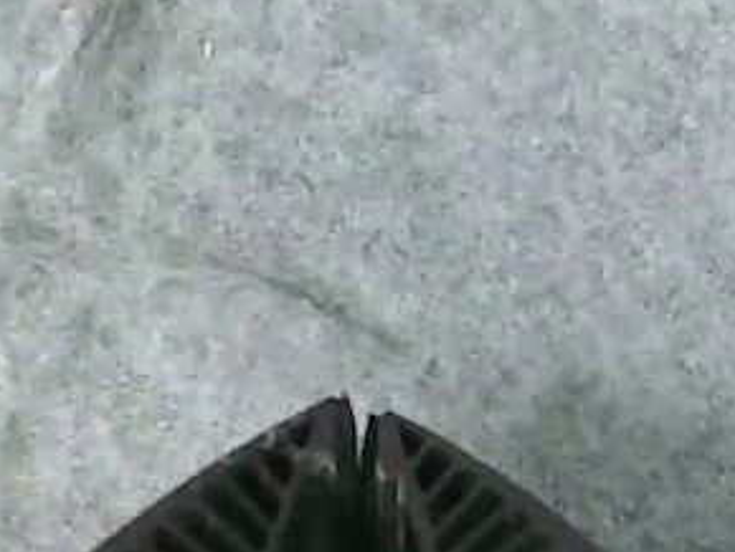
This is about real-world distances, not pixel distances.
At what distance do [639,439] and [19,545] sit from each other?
0.087 metres

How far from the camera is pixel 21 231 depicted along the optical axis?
17.7 centimetres

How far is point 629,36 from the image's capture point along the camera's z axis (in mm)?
177

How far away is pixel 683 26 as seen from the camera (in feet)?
0.579

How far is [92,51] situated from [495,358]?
0.267 feet

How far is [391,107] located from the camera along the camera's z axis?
0.583ft

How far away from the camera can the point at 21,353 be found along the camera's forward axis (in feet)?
0.562

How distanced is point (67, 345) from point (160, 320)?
14 mm

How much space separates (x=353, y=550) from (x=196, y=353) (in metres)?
0.055

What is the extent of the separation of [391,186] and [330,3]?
3.3 centimetres

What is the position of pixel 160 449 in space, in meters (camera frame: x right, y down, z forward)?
(-0.029, 0.024, 0.164)

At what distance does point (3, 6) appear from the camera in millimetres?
190

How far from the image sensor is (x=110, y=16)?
0.614 feet

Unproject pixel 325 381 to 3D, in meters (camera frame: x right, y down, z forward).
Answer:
(-0.006, 0.015, 0.165)

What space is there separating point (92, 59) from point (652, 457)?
4.19 inches

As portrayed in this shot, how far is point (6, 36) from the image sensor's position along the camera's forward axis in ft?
0.617

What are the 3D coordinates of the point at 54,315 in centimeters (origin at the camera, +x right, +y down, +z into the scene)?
(-4.6, 0.6, 17.2)

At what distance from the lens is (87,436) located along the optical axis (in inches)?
6.55
